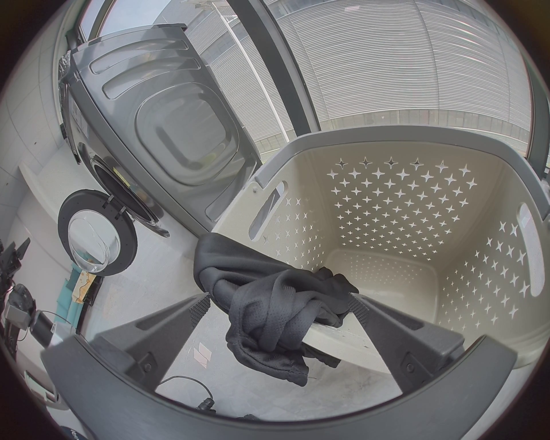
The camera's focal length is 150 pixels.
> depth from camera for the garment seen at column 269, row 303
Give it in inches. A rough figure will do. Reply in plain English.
3 inches.
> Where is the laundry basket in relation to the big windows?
The basket is in front of the windows.
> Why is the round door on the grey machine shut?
It isn't shut; it's open.
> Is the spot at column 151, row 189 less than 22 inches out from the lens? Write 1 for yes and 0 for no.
1
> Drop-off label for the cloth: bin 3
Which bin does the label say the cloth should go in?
The label says the cloth should go in bin 3.
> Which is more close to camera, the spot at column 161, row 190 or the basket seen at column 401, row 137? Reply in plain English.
The basket seen at column 401, row 137 is nearer the lens.
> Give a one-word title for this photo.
Laundry
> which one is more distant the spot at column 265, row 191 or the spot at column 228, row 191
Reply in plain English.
The spot at column 228, row 191 is the farther one.
